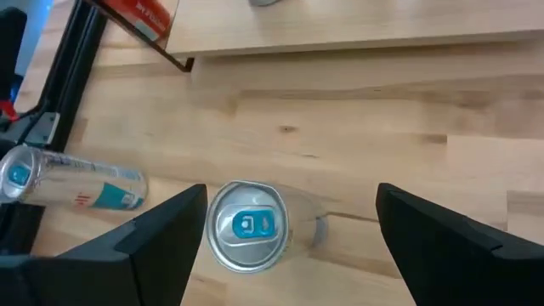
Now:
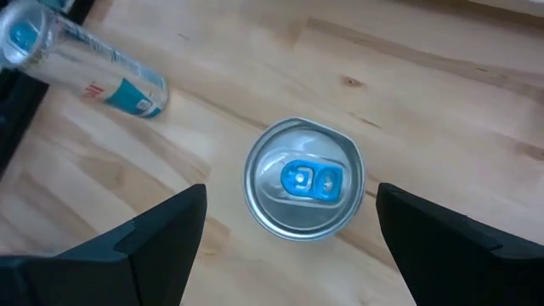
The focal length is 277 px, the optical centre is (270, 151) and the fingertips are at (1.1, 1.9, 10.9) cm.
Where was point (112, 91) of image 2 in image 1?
[97, 195]
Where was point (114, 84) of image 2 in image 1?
[97, 189]
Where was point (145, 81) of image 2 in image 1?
[124, 179]
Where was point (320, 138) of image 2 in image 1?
[254, 191]
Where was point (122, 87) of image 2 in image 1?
[105, 190]
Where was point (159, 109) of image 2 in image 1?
[141, 198]
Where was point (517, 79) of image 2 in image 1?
[403, 89]
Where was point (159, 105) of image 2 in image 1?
[140, 195]
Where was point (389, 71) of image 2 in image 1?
[312, 112]
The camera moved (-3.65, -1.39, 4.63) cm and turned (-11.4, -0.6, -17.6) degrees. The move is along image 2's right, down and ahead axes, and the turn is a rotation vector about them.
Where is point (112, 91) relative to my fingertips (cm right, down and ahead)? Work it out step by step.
Match in image 1: (97, 195)
Lens distortion: small
Without the rotation = (97, 195) rotated by (11.4, 0.6, 17.6) degrees = (103, 86)
Parallax in x = 103 - 112 = -9 px, too small to triangulate
Depth ≈ 24.5 cm
Right of the camera ≈ -14.1 cm
Down from the camera ≈ -5.4 cm
From the fingertips = (right, down, depth) - fingertips = (-14.1, -5.4, 24.5) - (1.1, 1.9, 10.9) = (-15.2, -7.3, 13.6) cm
Between the fingers? no
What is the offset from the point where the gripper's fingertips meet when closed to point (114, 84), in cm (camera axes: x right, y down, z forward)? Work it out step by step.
Match in image 1: (97, 189)
Lens distortion: small
Without the rotation = (97, 189) rotated by (11.4, 0.6, 17.6) degrees = (104, 81)
Parallax in x = 104 - 114 = -10 px
Pixels from centre = 104 - 270 = -166 px
Depth = (focal length · move right - pixels from centre · move ahead) / parallax = (277 · (-3.65) - (-166) · 4.63) / (-10) = (-1011.05 - (-768.58)) / (-10) = -242.47 / (-10) = 24.2 cm
Right of the camera = (x - centre x) · depth / focal length = (114 - 270) · 24.2 / 277 = -13.6 cm
Down from the camera = (y - centre y) · depth / focal length = (84 - 151) · 24.2 / 277 = -5.9 cm
From the fingertips = (right, down, depth) - fingertips = (-13.6, -5.9, 24.2) - (1.1, 1.9, 10.9) = (-14.7, -7.8, 13.3) cm
Between the fingers? no
